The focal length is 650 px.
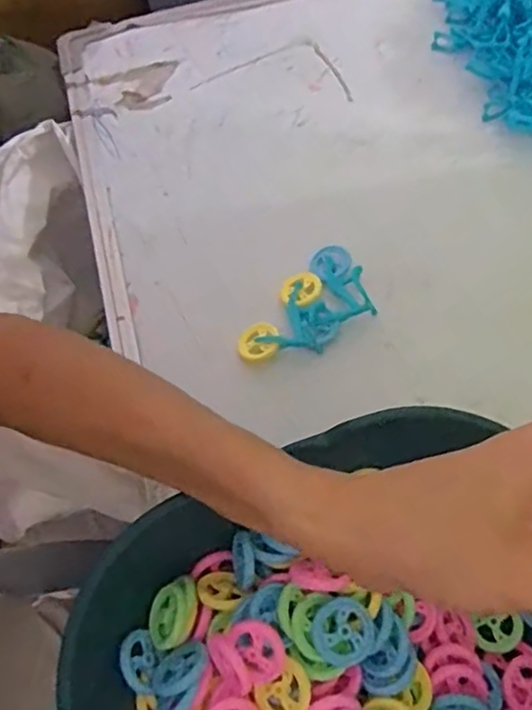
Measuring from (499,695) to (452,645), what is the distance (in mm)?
36

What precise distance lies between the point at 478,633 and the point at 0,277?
0.397 metres

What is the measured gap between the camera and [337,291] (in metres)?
0.446

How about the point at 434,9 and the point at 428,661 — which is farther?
the point at 434,9

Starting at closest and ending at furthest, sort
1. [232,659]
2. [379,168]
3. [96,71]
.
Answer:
[232,659]
[379,168]
[96,71]

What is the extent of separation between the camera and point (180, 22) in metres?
0.585

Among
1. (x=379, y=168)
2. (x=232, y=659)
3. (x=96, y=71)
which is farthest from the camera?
(x=96, y=71)

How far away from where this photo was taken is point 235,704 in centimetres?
30.4

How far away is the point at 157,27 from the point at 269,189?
21.6 cm

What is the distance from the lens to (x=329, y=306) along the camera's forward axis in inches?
17.41

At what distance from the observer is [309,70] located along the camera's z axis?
551 millimetres

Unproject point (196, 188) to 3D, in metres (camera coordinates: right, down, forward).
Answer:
(-0.054, -0.131, 0.504)

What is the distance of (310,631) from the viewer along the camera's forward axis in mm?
310

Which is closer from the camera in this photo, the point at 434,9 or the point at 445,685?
the point at 445,685

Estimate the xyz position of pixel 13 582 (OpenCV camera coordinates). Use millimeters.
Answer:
(-196, 176, 502)

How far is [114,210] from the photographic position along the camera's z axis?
49.8 cm

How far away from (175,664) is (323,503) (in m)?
0.149

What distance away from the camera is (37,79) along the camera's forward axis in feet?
3.454

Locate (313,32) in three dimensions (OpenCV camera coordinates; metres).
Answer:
(0.042, -0.287, 0.570)

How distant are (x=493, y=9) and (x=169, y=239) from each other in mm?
330

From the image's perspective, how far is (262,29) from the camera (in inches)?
22.68

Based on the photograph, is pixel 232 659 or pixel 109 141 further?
pixel 109 141

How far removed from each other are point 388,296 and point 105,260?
212mm
